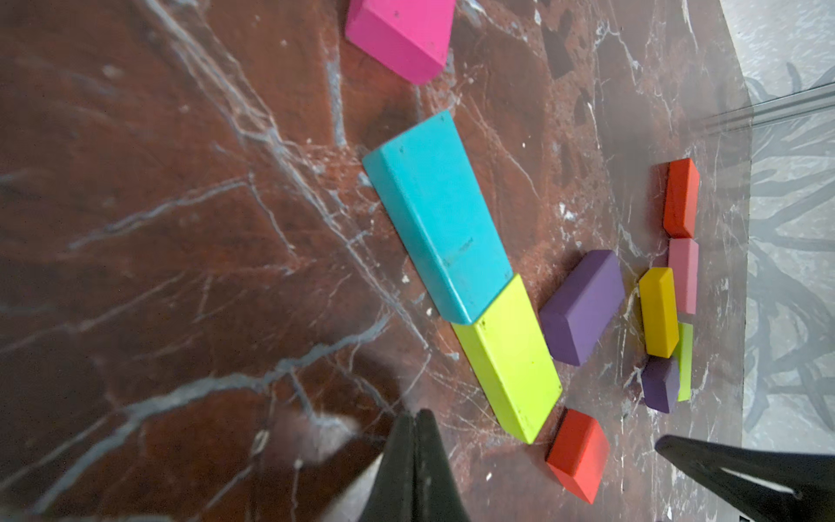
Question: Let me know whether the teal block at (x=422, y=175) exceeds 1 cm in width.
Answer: Yes.

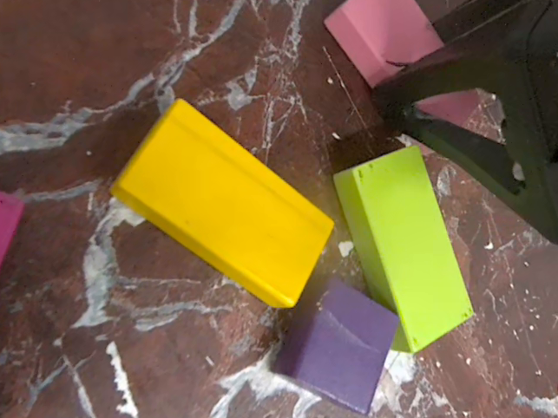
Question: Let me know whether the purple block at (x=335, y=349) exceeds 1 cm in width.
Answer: Yes.

